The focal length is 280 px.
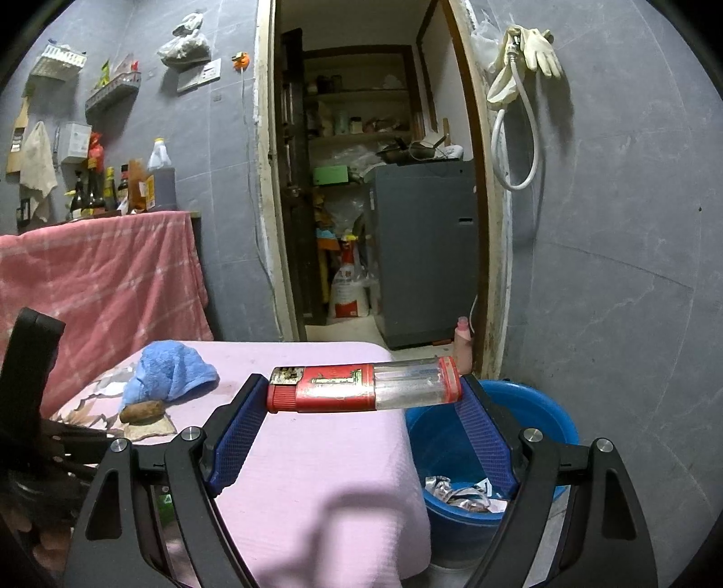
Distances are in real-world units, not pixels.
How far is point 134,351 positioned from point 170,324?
146 mm

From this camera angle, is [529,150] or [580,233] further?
[529,150]

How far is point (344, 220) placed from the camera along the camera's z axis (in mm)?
1921

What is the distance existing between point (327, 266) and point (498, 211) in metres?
1.189

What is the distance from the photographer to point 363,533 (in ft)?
0.404

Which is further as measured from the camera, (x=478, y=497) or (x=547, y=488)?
(x=478, y=497)

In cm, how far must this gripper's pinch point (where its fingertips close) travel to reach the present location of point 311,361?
22.9

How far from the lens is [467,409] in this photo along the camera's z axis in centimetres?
9.4

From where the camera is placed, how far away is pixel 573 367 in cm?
59.3

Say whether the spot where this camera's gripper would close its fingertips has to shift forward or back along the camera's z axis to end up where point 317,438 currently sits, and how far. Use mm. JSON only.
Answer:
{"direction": "forward", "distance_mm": 83}

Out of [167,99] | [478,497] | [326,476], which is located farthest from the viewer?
[167,99]

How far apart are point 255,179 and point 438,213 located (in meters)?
0.766

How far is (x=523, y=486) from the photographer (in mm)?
48

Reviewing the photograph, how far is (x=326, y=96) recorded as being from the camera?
1671 millimetres

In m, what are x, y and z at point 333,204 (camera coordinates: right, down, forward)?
(-0.181, -0.685, 1.889)

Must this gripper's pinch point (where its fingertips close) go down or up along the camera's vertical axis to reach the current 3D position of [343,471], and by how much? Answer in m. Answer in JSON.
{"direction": "down", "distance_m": 0.088}

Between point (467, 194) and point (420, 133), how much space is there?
38.52 inches

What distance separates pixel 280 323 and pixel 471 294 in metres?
0.873

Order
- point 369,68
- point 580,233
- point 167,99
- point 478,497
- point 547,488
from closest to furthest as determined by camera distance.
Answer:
point 547,488 → point 478,497 → point 580,233 → point 167,99 → point 369,68

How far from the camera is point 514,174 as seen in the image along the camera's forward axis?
0.705m

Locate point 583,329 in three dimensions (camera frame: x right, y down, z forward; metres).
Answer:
(0.595, 0.076, 0.556)

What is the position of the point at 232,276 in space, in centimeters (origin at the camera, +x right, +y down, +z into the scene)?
(-39.3, -7.7, 80.2)

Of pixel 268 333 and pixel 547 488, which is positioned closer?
pixel 547 488

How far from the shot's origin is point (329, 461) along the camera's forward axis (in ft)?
0.614

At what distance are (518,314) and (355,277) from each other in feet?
3.546

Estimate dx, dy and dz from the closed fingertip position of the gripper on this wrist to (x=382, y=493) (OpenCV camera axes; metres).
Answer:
(0.015, 0.093, 0.025)

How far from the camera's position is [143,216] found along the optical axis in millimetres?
465
